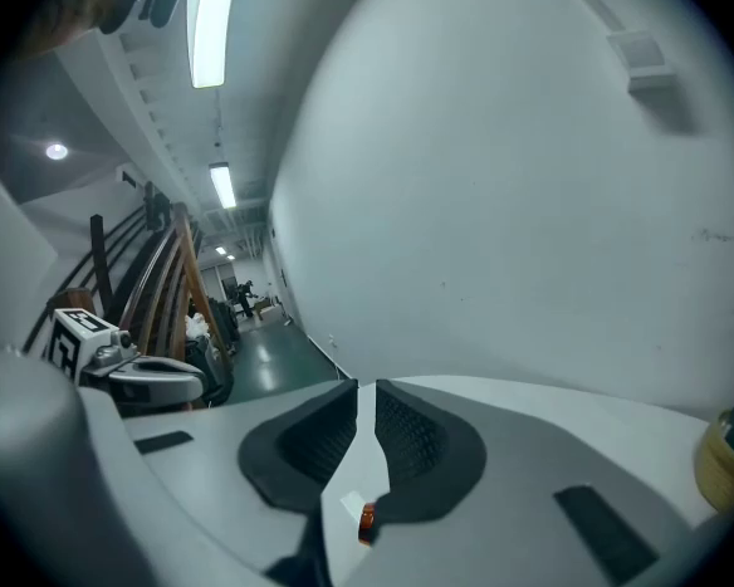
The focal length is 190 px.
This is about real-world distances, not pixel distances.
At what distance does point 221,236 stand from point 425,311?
5.06 meters

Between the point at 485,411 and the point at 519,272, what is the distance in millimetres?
296

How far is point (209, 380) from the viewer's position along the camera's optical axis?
5.164 ft

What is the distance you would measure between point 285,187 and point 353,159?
4.516ft

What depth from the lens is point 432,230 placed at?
1.602 feet

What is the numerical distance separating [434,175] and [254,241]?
15.934 ft

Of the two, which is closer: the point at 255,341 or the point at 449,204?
the point at 449,204

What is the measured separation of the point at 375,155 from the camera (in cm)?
57.2

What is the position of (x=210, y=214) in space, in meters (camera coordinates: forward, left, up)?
(2.783, 2.897, 1.457)

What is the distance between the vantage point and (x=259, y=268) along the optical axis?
15.746ft

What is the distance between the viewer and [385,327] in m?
0.85

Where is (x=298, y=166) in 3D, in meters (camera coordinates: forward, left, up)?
(1.231, 0.519, 0.956)

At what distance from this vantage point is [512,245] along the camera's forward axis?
0.33 metres

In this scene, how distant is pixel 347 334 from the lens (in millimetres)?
1312

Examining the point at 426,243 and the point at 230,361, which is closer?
the point at 426,243

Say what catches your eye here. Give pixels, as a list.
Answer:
- tape roll (733,459)

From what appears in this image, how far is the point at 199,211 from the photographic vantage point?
8.356 feet

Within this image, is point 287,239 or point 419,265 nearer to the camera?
point 419,265
